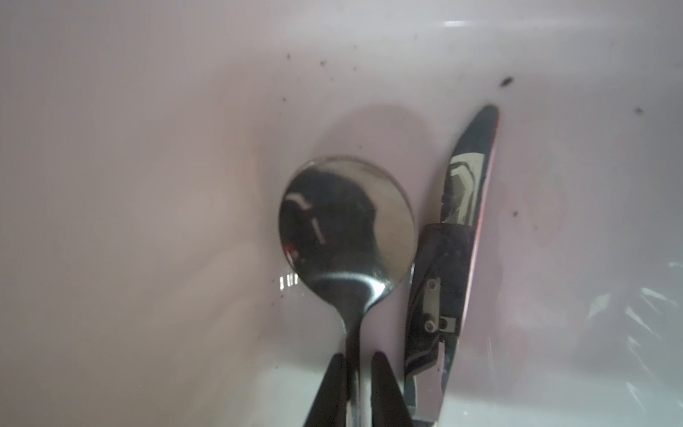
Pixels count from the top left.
Checking the surface at [263, 367] against the surface at [677, 156], the farther from the camera turns out to be the surface at [263, 367].
The distance of the surface at [642, 272] from the surface at [110, 110] is about 14.3 cm.
From where the picture was taken, the surface at [503, 66] is about 6.2 cm away.
A straight line from the surface at [279, 113] to the surface at [597, 272] would be 9.0 cm long.
The Euclidean distance from the surface at [503, 66] to the surface at [677, 156] measures 4.4 cm.
The camera is separated from the surface at [110, 110] by 8.1 cm.
The camera is separated from the surface at [597, 272] by 7.1 cm.
